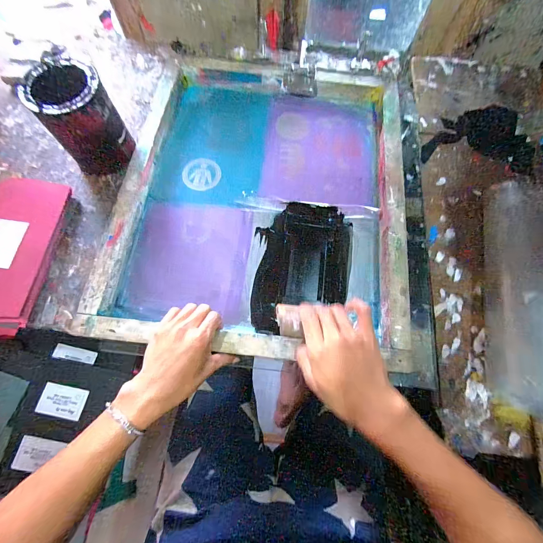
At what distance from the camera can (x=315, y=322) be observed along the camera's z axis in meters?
0.331

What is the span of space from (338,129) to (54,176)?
0.543 meters

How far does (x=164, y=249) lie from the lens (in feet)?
1.537

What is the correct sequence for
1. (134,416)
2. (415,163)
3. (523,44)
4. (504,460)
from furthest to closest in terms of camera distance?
1. (523,44)
2. (415,163)
3. (504,460)
4. (134,416)

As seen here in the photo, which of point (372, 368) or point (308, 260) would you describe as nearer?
point (372, 368)

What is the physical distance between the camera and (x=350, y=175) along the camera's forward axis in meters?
0.530

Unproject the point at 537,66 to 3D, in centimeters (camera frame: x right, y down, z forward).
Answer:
(59.2, -45.6, 63.5)

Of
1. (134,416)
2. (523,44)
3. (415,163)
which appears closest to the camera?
(134,416)

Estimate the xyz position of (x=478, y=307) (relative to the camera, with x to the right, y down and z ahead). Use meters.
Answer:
(0.336, 0.058, 0.463)

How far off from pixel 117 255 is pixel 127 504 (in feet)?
3.020

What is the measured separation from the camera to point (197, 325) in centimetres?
33.9

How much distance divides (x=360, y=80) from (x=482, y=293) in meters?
0.454

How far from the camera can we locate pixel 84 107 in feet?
1.365

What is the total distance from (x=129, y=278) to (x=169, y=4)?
0.616m

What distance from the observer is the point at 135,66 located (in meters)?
0.608

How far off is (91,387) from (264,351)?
37.6 cm

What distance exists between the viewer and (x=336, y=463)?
43.3cm

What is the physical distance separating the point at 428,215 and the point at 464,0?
1.623ft

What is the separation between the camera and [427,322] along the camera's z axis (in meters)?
0.460

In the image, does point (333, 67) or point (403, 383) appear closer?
point (403, 383)

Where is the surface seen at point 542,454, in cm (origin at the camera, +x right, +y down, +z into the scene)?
(36.7, 24.9, 38.7)

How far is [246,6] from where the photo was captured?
62.1 cm
